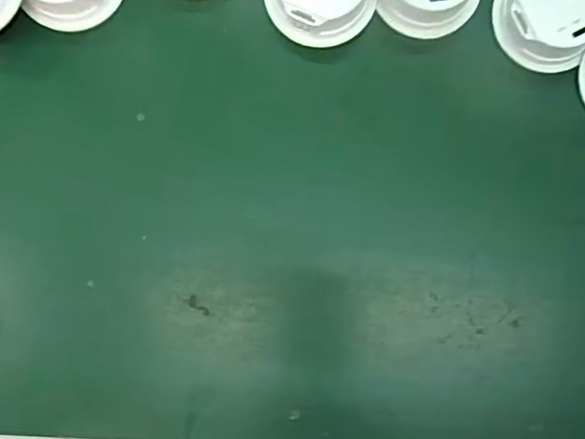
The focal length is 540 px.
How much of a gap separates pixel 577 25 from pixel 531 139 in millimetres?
70

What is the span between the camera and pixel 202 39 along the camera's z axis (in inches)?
15.29

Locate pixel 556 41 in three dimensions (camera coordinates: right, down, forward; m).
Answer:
(0.164, -0.106, 0.355)

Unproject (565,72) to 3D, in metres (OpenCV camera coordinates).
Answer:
(0.182, -0.093, 0.376)

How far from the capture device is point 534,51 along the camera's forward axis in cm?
36.1

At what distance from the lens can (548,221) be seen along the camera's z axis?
377 mm

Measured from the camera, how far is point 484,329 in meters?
0.346

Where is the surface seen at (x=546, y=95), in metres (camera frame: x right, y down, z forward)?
(0.171, -0.079, 0.378)

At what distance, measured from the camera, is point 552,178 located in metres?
0.380

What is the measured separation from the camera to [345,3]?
14.12 inches

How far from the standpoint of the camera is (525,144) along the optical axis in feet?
1.249

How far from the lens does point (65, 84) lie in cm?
41.1

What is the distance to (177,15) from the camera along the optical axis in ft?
1.264
